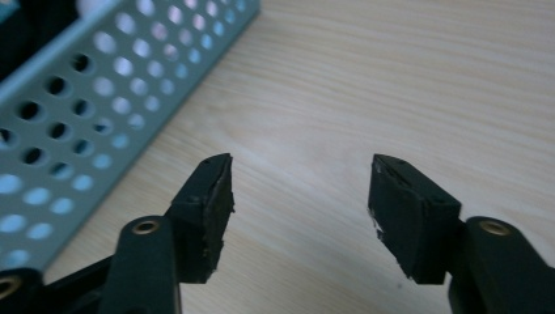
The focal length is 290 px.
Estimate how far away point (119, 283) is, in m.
0.050
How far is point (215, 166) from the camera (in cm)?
8.9
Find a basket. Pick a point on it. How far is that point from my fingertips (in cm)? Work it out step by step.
Where the fingertips would meet: pixel (299, 173), depth: about 11.2 cm
Basket: pixel (93, 96), depth: about 14.0 cm
Forward = object depth - fingertip depth = 14.0 - 11.2 = 2.8 cm
Right of the fingertips: about -10.0 cm
Down from the fingertips: about -3.7 cm
Distance = sqrt(forward^2 + right^2 + down^2) = sqrt(2.8^2 + (-10.0)^2 + (-3.7)^2) = 11.0 cm
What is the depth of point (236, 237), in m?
0.153
